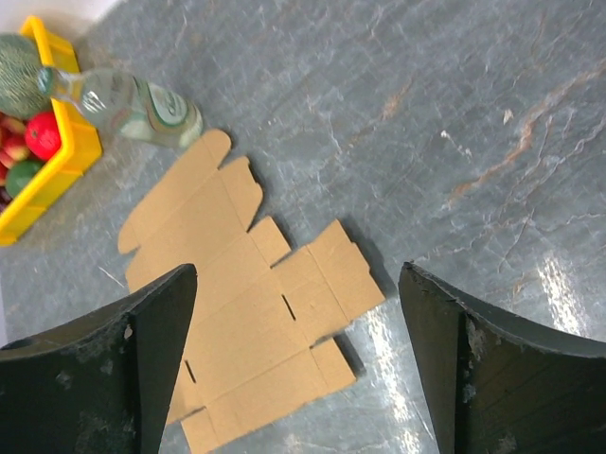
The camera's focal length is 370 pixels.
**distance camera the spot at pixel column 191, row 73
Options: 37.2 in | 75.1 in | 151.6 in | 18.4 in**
18.4 in

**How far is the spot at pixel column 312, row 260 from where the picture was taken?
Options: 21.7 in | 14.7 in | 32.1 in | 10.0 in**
14.7 in

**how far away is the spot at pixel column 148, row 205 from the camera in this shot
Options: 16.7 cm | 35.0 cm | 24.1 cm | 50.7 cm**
50.7 cm

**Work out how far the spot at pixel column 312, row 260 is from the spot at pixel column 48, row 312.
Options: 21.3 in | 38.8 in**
21.3 in

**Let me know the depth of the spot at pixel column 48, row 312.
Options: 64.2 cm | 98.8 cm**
64.2 cm

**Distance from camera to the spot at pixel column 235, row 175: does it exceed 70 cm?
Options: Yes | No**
No

